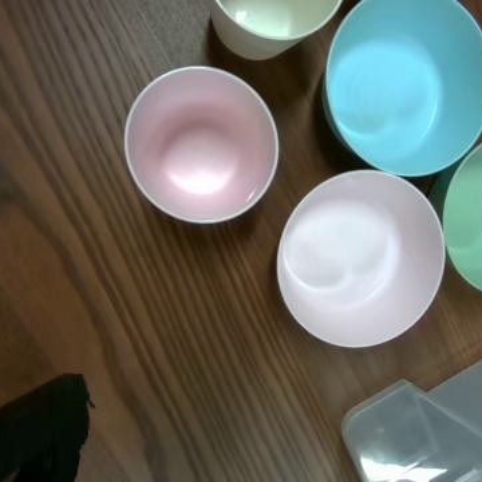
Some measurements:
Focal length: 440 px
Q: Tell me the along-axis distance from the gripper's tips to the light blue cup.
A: About 27.5cm, forward only.
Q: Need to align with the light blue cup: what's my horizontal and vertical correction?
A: 8.3cm right and 4.1cm up in the end effector's frame.
